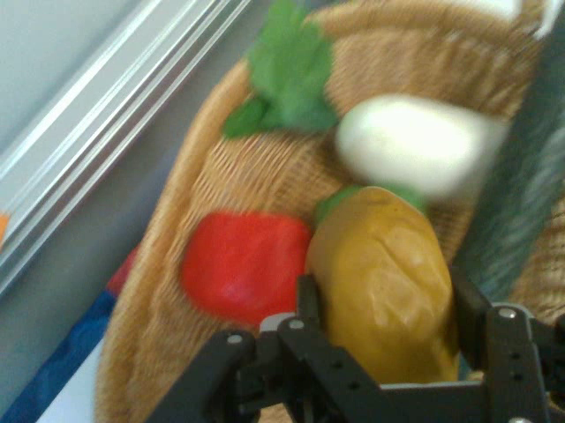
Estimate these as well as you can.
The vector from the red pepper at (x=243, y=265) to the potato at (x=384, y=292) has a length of 14.2 cm.
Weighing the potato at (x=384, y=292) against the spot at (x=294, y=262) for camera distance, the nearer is the potato at (x=384, y=292).
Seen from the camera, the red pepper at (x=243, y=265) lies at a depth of 29.1 cm.
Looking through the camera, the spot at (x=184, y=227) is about 32.7 cm away.
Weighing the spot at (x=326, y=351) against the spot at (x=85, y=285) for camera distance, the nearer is the spot at (x=326, y=351).
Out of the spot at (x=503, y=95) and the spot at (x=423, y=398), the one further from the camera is the spot at (x=503, y=95).
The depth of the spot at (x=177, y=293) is 32.9 cm.
